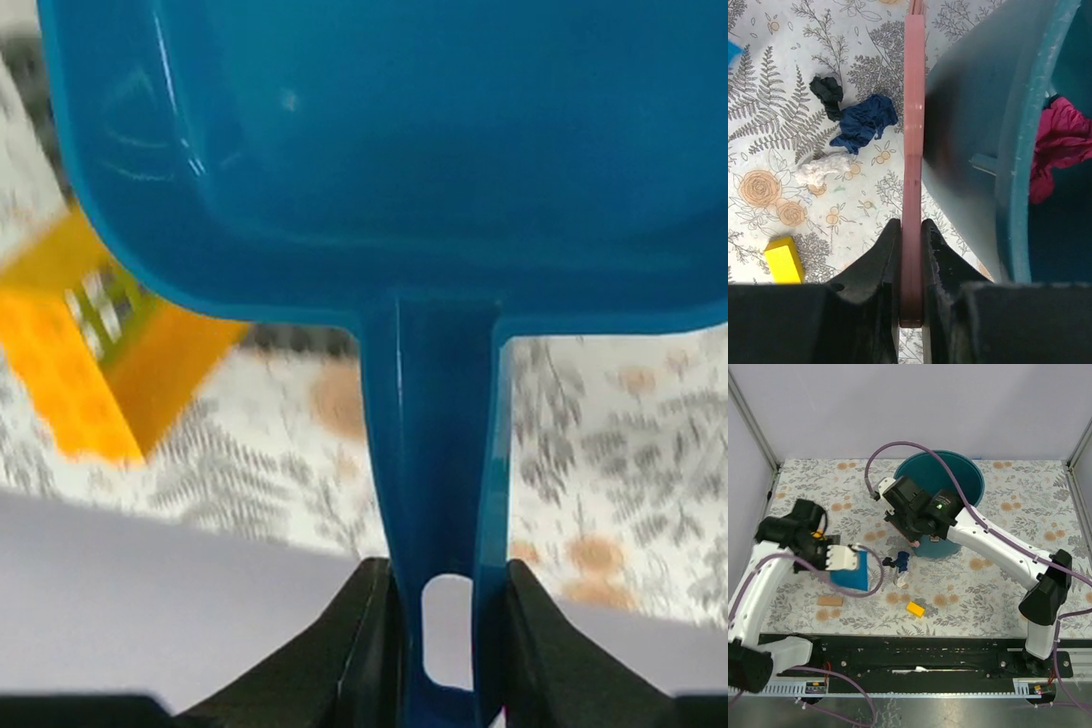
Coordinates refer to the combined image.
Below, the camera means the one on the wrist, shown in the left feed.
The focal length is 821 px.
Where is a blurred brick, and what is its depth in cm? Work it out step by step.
Pixel: (83, 352)
Edges: (1, 266), (183, 410)
Apparent size = sqrt((183 - 1)^2 + (410 - 266)^2) = 232 px
Real size ≈ 7.0 cm
Distance = focal length * real size / apparent size = 821 * 7.0 / 232 = 24.8 cm
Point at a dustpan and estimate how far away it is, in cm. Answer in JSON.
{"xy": [491, 132], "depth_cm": 12.2}
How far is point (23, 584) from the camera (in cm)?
52.3
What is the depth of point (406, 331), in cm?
11.9
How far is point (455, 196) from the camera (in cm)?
12.7
